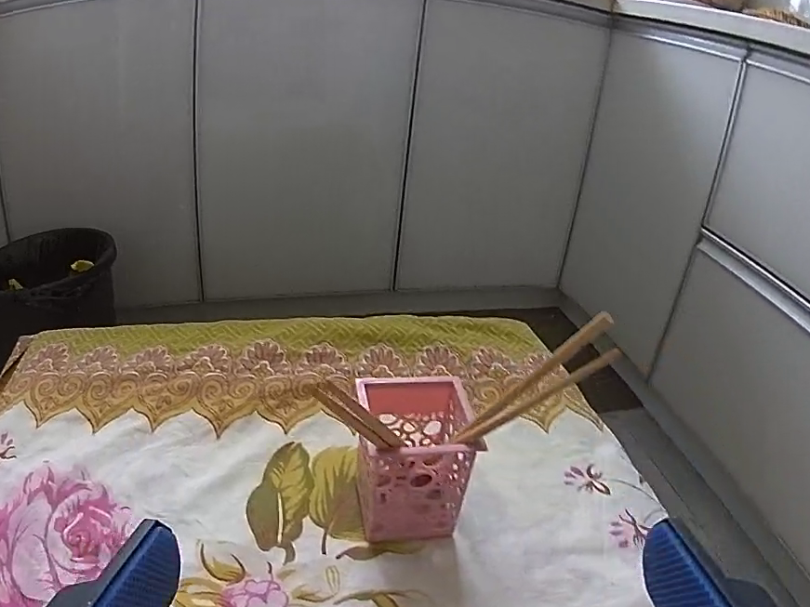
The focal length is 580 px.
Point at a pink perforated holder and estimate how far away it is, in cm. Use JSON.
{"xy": [412, 491], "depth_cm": 39.2}
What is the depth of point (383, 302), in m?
1.25
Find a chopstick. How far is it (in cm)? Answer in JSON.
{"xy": [479, 428], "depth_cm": 36.6}
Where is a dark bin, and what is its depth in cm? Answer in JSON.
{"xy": [55, 298], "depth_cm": 71.7}
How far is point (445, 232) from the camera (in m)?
1.19
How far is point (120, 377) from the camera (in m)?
0.52
